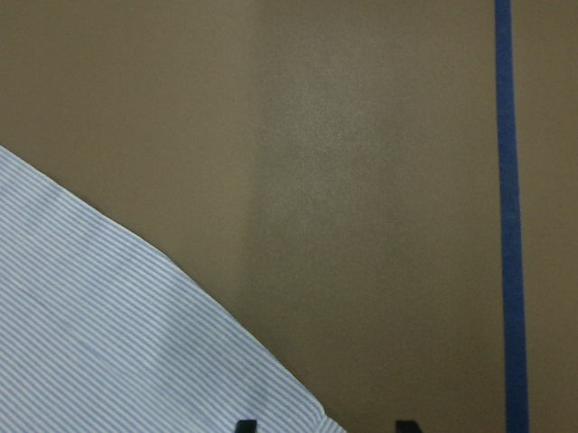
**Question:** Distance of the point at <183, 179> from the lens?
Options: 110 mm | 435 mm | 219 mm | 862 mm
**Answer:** 219 mm

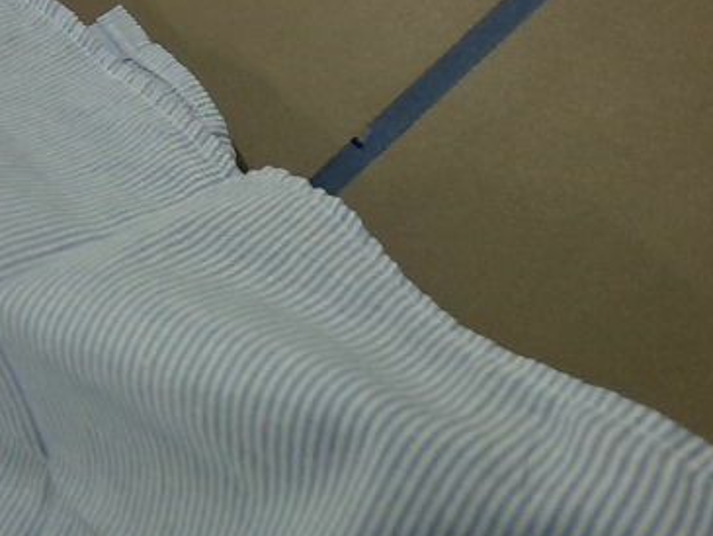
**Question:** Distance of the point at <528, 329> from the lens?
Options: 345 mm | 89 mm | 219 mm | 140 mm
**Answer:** 219 mm

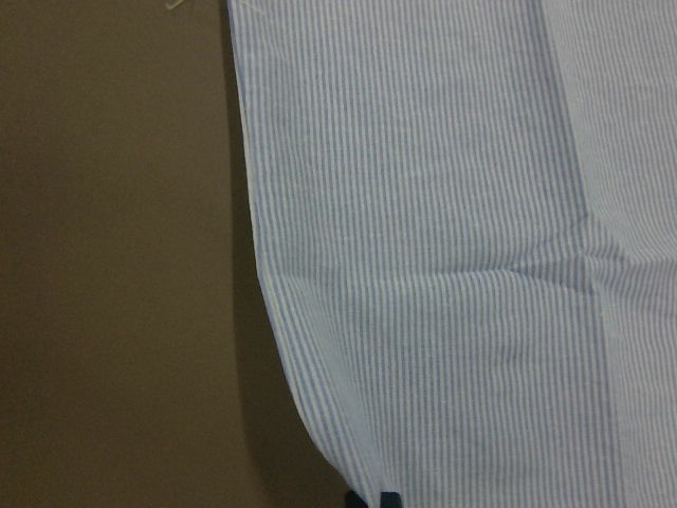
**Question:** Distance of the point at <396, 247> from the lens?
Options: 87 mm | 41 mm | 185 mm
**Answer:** 185 mm

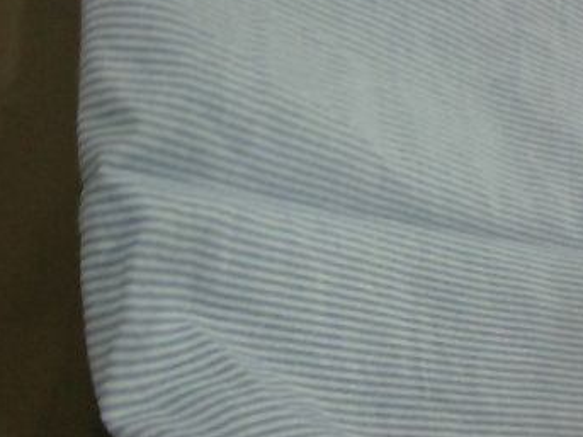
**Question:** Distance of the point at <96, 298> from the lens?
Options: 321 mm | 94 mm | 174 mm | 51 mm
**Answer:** 174 mm

